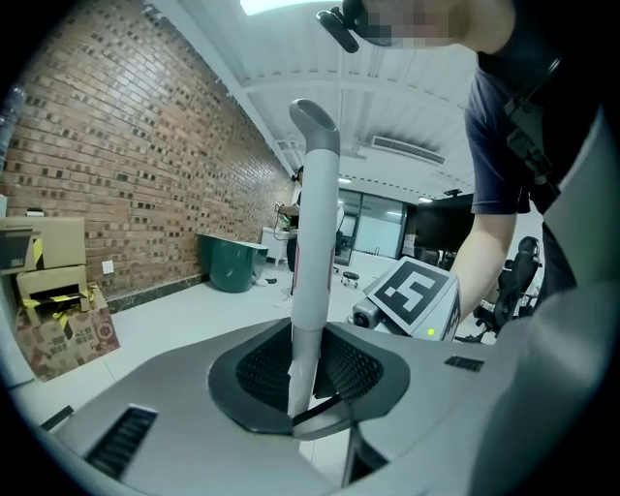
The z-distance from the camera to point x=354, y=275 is 2.7 meters.
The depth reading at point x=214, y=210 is 1.6 meters.
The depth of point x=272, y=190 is 3.2 meters.
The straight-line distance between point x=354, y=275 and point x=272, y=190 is 2.5 meters.
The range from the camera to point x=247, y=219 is 2.4 meters.
